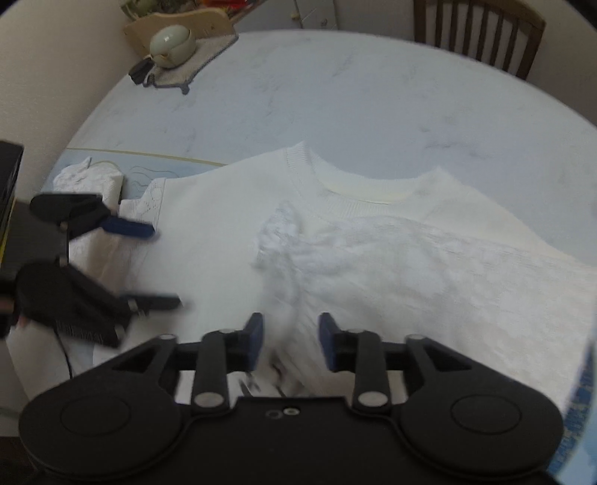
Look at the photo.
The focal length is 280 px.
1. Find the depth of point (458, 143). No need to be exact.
I'd estimate 26 cm.
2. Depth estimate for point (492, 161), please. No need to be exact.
That's 25 cm.
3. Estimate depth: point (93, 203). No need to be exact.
It's about 20 cm away.
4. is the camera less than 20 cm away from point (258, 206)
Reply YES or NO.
NO
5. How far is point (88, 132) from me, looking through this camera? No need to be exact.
About 46 cm from the camera.
